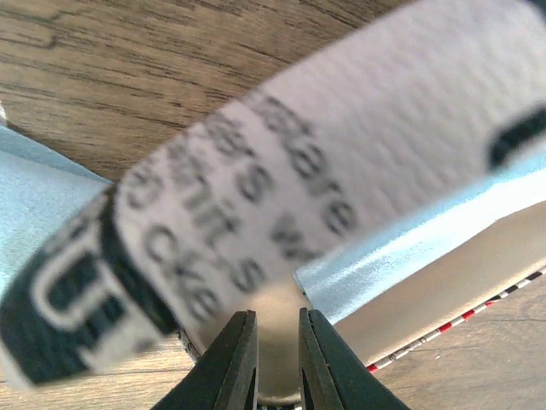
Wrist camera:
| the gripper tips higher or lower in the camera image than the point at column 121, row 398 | higher |
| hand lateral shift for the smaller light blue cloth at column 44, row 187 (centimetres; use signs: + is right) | -5.4 |
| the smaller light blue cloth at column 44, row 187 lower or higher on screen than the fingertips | higher |
